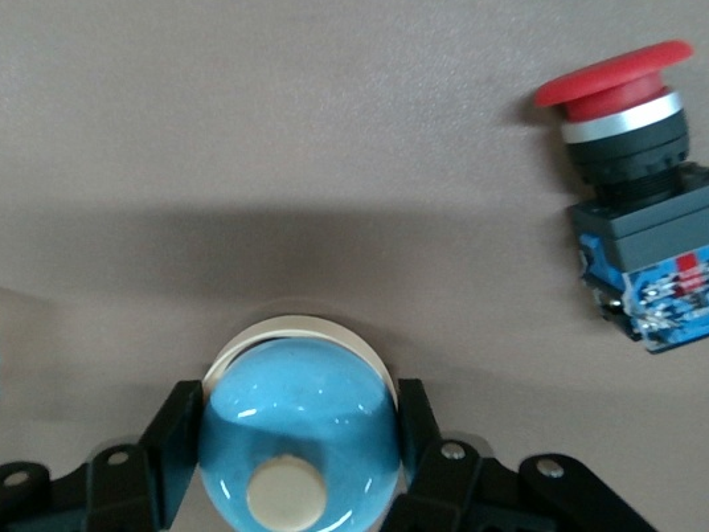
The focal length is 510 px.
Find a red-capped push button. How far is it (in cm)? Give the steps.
Position in the image: (622, 82)
Opposite edges: (609, 60), (625, 109)
Apparent size = √((625 - 609)² + (109 - 60)²) = 52 px
Physical size ≈ 1.3 cm
Distance from the camera = focal length · physical size / apparent size = 510 · 1.3 / 52 = 12.8 cm
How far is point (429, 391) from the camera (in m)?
0.17
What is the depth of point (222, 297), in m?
0.17
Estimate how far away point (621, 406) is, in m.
0.17
